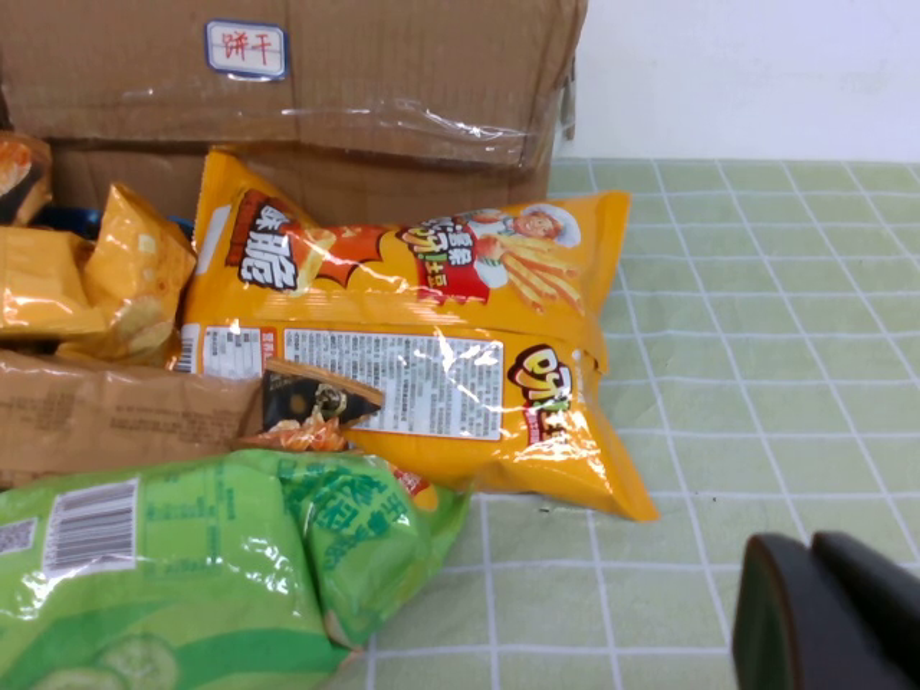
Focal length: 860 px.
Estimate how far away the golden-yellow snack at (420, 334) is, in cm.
42.1
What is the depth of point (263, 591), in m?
0.295
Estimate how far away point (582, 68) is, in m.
0.625
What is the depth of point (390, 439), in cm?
38.7
